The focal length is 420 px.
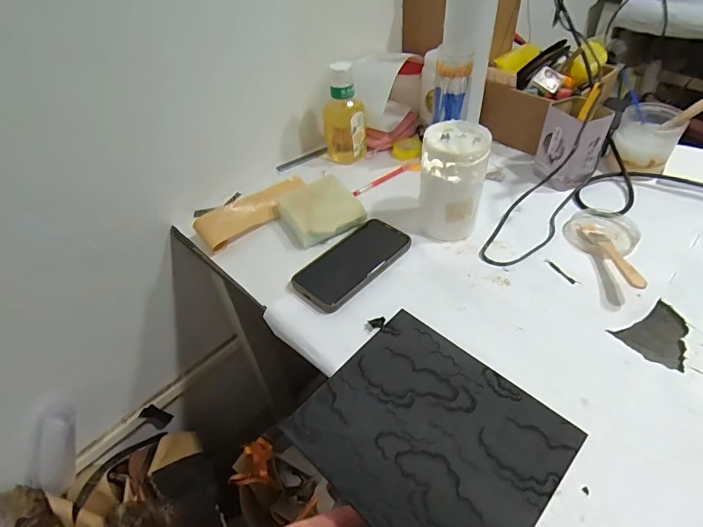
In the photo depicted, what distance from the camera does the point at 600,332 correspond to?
467mm

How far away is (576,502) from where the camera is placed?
0.355 metres

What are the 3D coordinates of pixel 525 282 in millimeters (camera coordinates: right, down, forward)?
(218, 24, 524)

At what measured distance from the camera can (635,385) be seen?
423 millimetres

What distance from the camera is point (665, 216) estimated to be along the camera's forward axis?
58.6cm

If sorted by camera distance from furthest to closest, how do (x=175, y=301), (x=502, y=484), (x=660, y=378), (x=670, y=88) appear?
(x=670, y=88) > (x=175, y=301) > (x=660, y=378) > (x=502, y=484)

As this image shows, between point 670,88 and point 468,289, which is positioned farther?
point 670,88

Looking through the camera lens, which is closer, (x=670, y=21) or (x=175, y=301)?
(x=175, y=301)

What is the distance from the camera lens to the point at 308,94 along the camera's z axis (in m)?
0.736

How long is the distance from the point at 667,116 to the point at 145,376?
0.967 metres

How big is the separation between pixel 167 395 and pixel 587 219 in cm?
79.8

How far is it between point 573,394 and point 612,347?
3.13 inches

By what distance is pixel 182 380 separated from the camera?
836mm

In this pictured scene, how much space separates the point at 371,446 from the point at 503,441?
4.86 inches

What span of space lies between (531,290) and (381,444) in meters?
0.264

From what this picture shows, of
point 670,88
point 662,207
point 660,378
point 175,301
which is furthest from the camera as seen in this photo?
point 670,88

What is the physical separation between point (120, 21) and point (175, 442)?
0.715 metres

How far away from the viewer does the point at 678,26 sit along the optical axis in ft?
4.114

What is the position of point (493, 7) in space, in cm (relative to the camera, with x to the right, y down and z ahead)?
(20.9, -37.7, 61.7)

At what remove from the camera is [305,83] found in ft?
2.355

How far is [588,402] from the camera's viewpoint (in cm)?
41.3

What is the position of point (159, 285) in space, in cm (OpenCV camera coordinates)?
(-31.8, 3.7, 69.5)

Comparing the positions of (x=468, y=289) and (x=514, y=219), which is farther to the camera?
(x=514, y=219)
